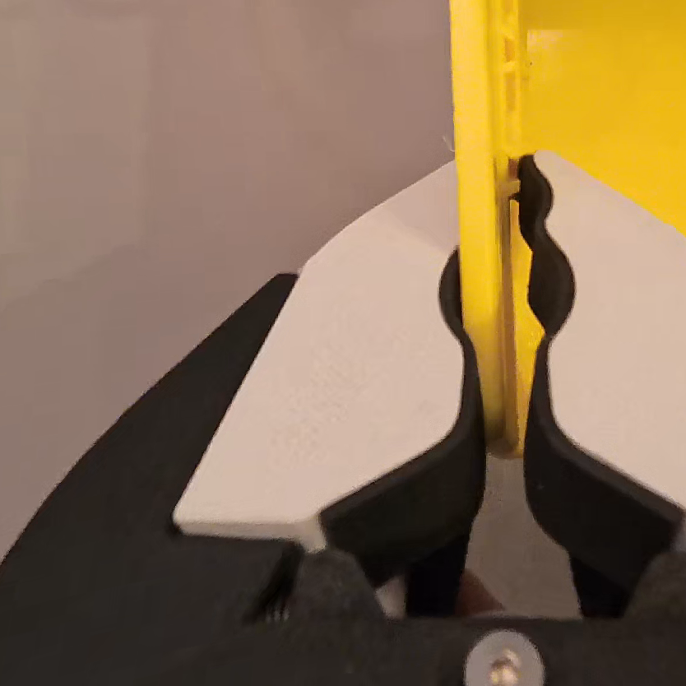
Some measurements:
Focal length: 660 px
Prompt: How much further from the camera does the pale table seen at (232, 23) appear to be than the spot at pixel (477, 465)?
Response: about 133 mm

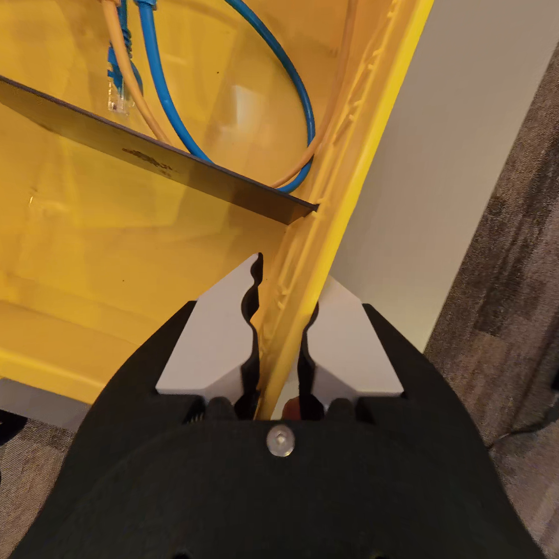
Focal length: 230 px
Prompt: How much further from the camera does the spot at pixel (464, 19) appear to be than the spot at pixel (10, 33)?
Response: about 41 mm

